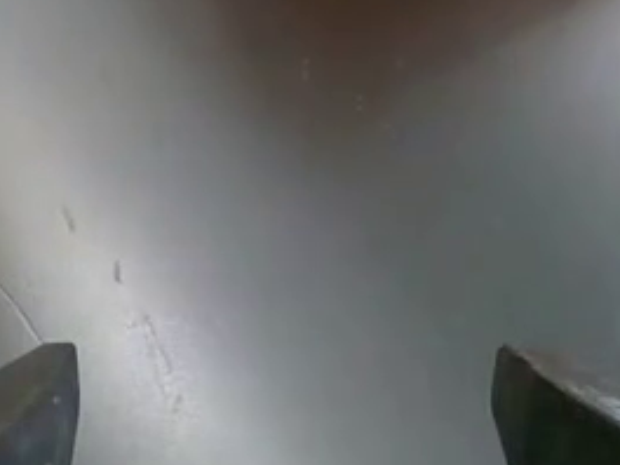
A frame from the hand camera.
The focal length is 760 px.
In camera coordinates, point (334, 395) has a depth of 7.6 in.
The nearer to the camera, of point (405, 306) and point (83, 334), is point (83, 334).
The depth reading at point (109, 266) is 7.4 in.
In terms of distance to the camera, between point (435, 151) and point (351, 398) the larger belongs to point (435, 151).
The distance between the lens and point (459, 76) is 9.9 in.
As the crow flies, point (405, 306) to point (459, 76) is 3.3 in.
